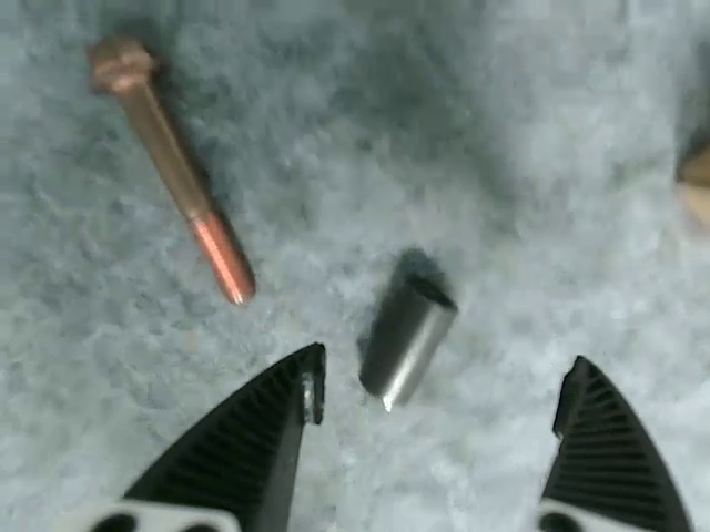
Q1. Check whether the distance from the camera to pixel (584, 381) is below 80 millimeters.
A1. No.

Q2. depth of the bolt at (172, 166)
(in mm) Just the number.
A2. 132

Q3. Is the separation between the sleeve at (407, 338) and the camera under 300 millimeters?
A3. Yes.

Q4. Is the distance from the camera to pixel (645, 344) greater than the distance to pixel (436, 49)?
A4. Yes.

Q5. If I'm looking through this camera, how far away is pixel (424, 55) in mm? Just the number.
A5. 131

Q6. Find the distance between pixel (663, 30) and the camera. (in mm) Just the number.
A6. 131

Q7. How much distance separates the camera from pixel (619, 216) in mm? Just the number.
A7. 144

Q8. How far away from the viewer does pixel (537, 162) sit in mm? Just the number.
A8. 139

